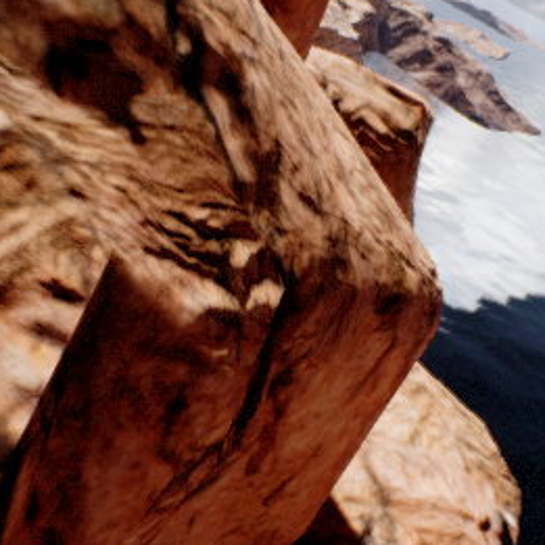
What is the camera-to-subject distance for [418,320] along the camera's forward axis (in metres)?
13.1

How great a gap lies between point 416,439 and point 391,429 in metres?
0.73

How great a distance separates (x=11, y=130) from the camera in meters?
5.15

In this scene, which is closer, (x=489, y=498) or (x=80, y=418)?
(x=80, y=418)

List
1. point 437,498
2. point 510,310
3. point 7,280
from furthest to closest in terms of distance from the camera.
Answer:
point 510,310
point 437,498
point 7,280

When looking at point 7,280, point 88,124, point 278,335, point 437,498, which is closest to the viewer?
point 7,280

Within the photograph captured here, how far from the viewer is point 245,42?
872cm

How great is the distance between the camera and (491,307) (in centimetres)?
6584

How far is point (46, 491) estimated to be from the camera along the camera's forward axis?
207 inches

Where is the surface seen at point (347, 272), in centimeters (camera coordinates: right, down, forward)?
(108, -3, 971)

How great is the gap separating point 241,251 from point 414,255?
21.6 ft

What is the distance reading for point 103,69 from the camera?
6.13 m

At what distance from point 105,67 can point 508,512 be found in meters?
17.8

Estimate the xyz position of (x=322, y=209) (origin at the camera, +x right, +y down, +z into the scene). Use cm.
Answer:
(69, -90, 928)

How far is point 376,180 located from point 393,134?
808 inches

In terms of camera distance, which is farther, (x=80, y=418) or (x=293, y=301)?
(x=293, y=301)

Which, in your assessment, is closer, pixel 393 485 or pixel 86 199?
pixel 86 199

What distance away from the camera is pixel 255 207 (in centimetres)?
775

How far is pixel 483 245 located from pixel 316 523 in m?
65.7

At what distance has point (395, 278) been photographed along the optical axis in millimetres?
11499

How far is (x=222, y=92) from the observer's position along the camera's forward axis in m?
7.52

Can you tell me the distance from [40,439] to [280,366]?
4.48 m

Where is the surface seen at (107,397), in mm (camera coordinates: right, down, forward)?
(-1351, 1002, 5515)
